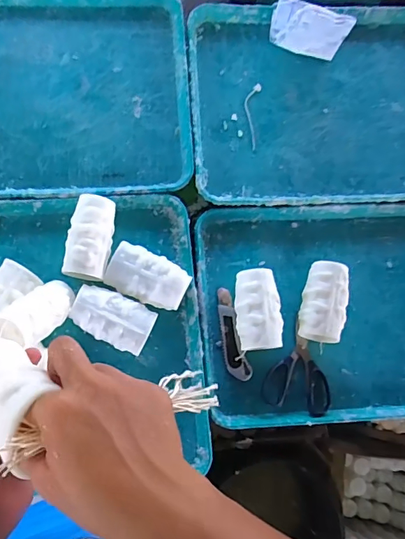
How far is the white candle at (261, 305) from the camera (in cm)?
67.2
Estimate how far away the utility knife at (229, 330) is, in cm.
67.8
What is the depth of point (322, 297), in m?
0.66
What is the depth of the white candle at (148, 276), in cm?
66.7
